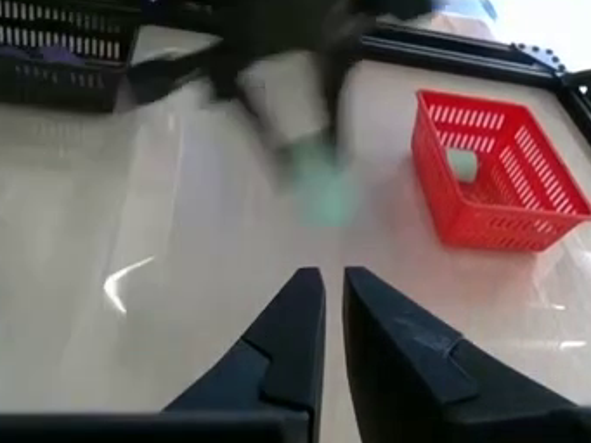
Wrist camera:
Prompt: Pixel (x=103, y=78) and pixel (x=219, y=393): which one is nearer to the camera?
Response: The closer one is pixel (x=219, y=393).

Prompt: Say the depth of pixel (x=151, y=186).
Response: Somewhere near 427 mm.

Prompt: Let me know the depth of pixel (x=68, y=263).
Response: Around 361 mm.

